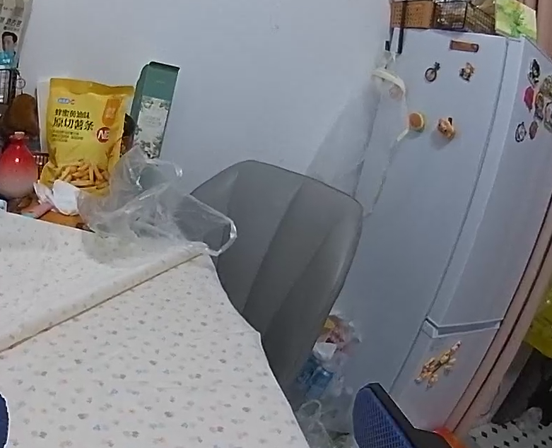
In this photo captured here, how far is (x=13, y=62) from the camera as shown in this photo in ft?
2.865

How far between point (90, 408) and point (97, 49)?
3.292 feet

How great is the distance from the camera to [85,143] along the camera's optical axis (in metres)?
0.922

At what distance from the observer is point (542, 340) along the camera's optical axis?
1.455m

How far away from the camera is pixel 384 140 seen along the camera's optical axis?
143.2 cm

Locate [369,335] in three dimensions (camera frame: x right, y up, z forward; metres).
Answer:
(0.331, -0.370, 1.443)

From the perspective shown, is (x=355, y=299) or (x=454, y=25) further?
(x=355, y=299)

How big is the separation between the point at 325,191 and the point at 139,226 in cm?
48.5

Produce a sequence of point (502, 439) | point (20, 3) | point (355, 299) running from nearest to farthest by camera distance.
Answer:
point (20, 3) → point (355, 299) → point (502, 439)

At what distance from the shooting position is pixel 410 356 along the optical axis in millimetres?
1277

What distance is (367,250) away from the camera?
4.880 ft

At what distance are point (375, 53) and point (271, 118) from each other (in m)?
0.474

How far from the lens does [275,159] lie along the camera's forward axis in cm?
141.5

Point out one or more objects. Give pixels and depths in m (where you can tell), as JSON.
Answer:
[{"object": "table", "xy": [51, 381], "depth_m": 0.393}, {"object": "clear plastic bag", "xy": [157, 215]}]

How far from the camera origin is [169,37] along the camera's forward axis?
113.8cm

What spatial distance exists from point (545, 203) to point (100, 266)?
1.399 metres

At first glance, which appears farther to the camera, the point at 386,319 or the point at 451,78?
the point at 386,319

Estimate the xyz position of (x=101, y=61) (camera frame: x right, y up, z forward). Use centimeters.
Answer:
(-45.9, 46.3, 107.7)
